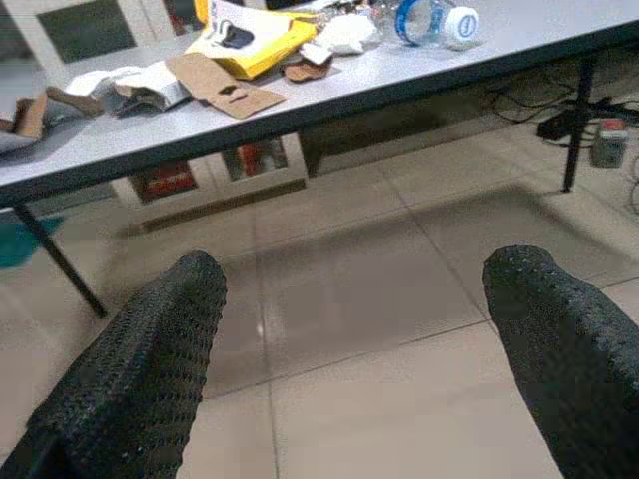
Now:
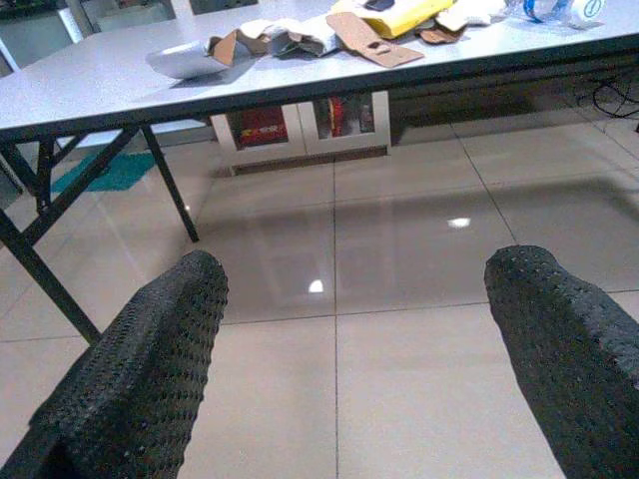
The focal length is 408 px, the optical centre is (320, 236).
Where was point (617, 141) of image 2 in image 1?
[523, 146]
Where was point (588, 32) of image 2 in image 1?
[469, 53]
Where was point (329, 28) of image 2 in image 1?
[171, 75]
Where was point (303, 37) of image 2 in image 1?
[136, 90]
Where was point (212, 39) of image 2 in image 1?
[19, 103]
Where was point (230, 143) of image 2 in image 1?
[133, 197]
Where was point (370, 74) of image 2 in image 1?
[221, 129]
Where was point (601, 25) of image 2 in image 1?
[481, 44]
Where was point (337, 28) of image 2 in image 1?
[182, 74]
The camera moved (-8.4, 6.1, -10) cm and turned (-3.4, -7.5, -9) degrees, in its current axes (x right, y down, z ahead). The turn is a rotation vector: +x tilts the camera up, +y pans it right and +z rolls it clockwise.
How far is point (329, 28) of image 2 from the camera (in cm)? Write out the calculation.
Match in image 1: (171, 75)
Lens distortion: small
Corrected for the turn = (171, 75) rotated by (3.4, 7.5, 9) degrees = (254, 35)
Parallax in x = 254 - 329 = -75 px
Pixels from centre = 254 - 320 = -66 px
Depth = (focal length × move right - pixels from centre × move ahead) / parallax = (408 × (-8.4) - (-66) × (-10)) / (-75) = (-3427.2 - 660) / (-75) = -4087.2 / (-75) = 54.5 cm
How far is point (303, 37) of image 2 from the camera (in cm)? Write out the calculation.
Match in image 1: (136, 90)
Lens distortion: small
Corrected for the turn = (136, 90) rotated by (3.4, 7.5, 9) degrees = (219, 47)
Parallax in x = 219 - 303 = -84 px
Pixels from centre = 219 - 320 = -101 px
Depth = (focal length × move right - pixels from centre × move ahead) / parallax = (408 × (-8.4) - (-101) × (-10)) / (-84) = (-3427.2 - 1010) / (-84) = -4437.2 / (-84) = 52.8 cm
